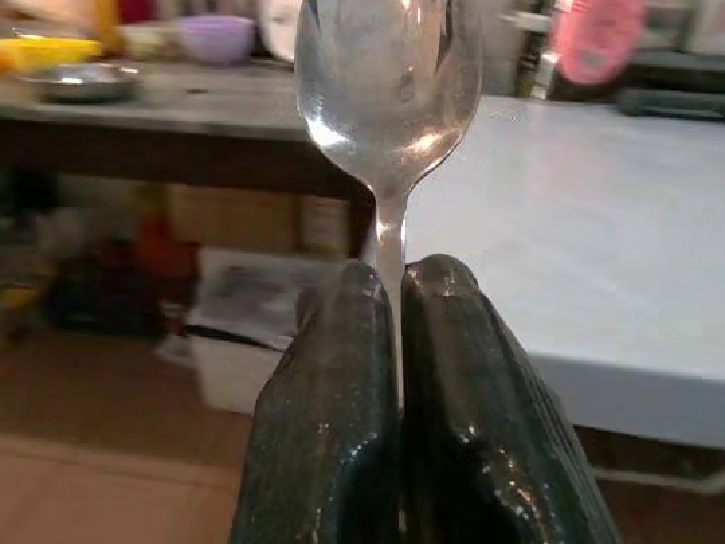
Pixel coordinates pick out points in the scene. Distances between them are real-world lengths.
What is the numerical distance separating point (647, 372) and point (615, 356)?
14 millimetres

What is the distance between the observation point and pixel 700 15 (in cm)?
82.1

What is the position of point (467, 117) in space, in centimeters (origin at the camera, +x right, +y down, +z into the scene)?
(2.3, -3.4, 11.7)

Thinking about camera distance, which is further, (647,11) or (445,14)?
(647,11)

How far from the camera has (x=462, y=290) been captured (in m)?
0.080

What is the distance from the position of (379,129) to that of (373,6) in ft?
0.087

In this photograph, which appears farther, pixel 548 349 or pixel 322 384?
pixel 548 349

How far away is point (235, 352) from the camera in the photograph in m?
1.073

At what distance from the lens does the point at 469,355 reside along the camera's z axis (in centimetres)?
6.6

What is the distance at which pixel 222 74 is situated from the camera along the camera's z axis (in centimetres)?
91.0

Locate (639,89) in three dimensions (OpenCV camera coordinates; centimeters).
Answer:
(41.2, -27.1, 79.8)

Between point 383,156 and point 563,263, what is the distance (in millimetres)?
233

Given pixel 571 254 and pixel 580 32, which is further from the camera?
pixel 580 32

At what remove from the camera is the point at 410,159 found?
118mm

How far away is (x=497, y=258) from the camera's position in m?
0.324

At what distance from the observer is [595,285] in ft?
0.981

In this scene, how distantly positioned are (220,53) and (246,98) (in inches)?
10.20

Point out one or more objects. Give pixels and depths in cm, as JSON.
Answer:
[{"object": "spoon", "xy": [388, 62], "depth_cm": 11.7}]
